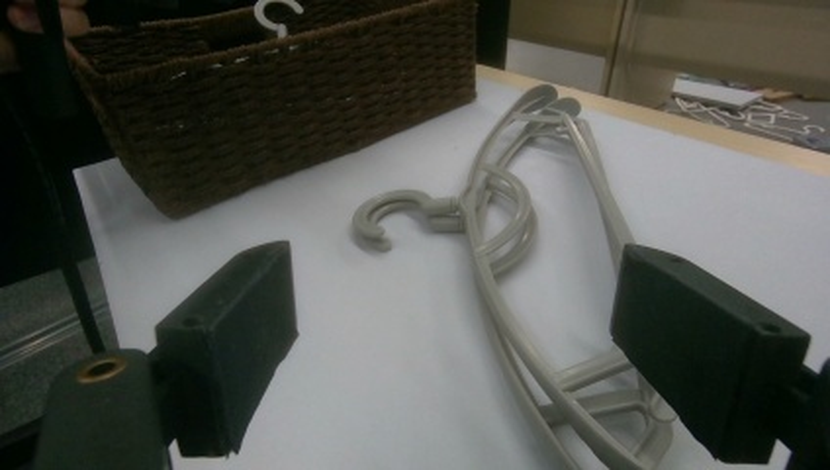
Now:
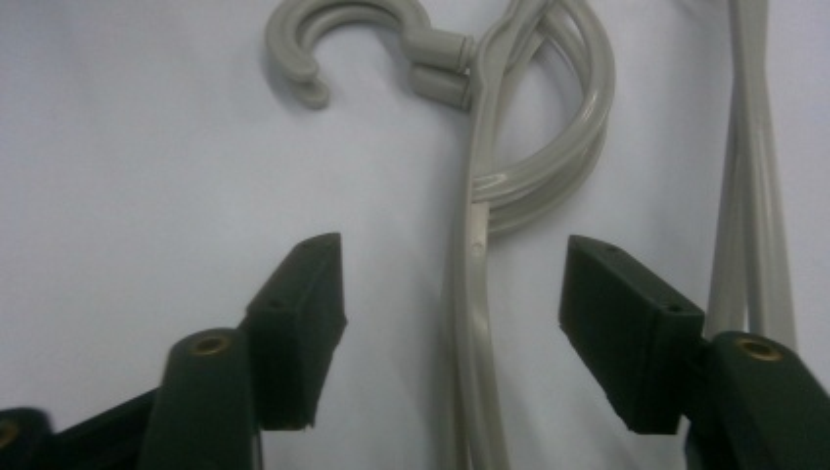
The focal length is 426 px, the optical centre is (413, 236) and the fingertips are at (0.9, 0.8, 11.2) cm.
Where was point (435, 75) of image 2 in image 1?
[441, 219]
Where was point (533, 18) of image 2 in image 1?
[482, 184]
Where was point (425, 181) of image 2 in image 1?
[452, 266]
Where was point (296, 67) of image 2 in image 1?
[372, 230]
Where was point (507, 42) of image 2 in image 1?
[473, 195]
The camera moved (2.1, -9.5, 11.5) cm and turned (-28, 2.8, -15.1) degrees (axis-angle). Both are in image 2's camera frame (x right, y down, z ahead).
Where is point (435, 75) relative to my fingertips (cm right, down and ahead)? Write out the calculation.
Match in image 1: (441, 219)
Lens distortion: small
Corrected for the turn = (441, 219) rotated by (28, -2.8, 15.1) degrees = (457, -3)
Parallax in y = -3 - 75 = -78 px
Pixels from centre = -3 - 236 = -239 px
Depth = (focal length * move down - pixels from centre * move ahead) / parallax = (426 * (-9.5) - (-239) * 11.5) / (-78) = (-4047 - (-2748.5)) / (-78) = -1298.5 / (-78) = 16.6 cm
Right of the camera = (x - centre x) * depth / focal length = (435 - 413) * 16.6 / 426 = 0.9 cm
Down from the camera = (y - centre y) * depth / focal length = (75 - 236) * 16.6 / 426 = -6.3 cm
Offset = (right, down, depth) - fingertips = (0.9, -6.3, 16.6) - (0.9, 0.8, 11.2) = (0.0, -7.1, 5.4) cm
Between the fingers? no
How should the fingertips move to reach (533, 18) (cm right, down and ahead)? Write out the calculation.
Match in image 1: (482, 184)
Lens distortion: small
Corrected for the turn = (482, 184) rotated by (28, -2.8, 15.1) degrees = (516, -34)
Parallax in y = -34 - 18 = -52 px
Pixels from centre = -34 - 236 = -270 px
Depth = (focal length * move down - pixels from centre * move ahead) / parallax = (426 * (-9.5) - (-270) * 11.5) / (-52) = (-4047 - (-3105)) / (-52) = -942 / (-52) = 18.1 cm
Right of the camera = (x - centre x) * depth / focal length = (533 - 413) * 18.1 / 426 = 5.1 cm
Down from the camera = (y - centre y) * depth / focal length = (18 - 236) * 18.1 / 426 = -9.3 cm
Offset = (right, down, depth) - fingertips = (5.1, -9.3, 18.1) - (0.9, 0.8, 11.2) = (4.2, -10.1, 6.9) cm
Between the fingers? no
